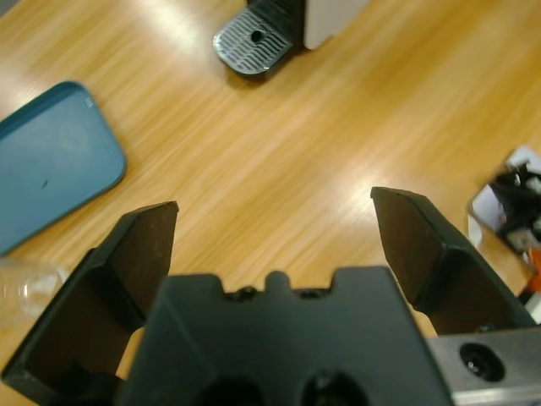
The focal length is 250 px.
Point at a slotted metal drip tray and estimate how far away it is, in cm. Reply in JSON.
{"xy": [248, 44], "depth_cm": 31.2}
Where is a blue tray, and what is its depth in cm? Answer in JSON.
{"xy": [61, 152], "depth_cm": 32.5}
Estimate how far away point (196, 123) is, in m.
0.327
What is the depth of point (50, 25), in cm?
35.8
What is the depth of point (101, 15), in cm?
35.7
